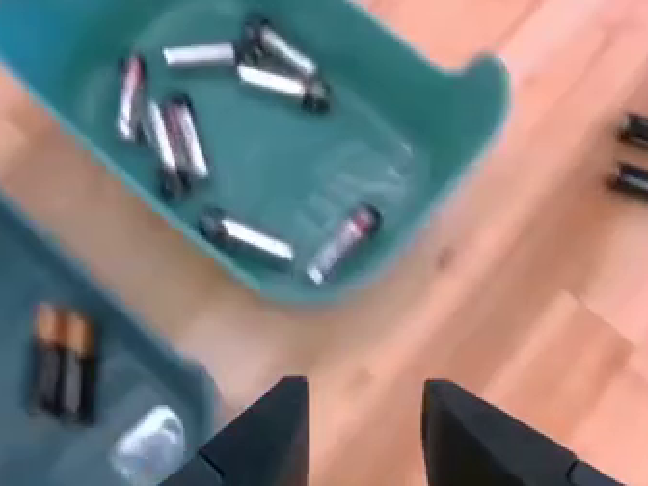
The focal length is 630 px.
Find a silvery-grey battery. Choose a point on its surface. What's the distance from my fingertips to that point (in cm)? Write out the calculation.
Where the fingertips would meet: at (370, 412), depth: about 11.0 cm
Silvery-grey battery: at (201, 54), depth: about 32.8 cm
Forward = object depth - fingertip depth = 32.8 - 11.0 = 21.8 cm
Right of the fingertips: about -6.8 cm
Down from the fingertips: about -15.0 cm
Straight-line distance = sqrt(forward^2 + right^2 + down^2) = sqrt(21.8^2 + (-6.8)^2 + (-15.0)^2) = 27.3 cm
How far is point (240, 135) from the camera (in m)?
0.326
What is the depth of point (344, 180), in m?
0.323
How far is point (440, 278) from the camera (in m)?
0.316
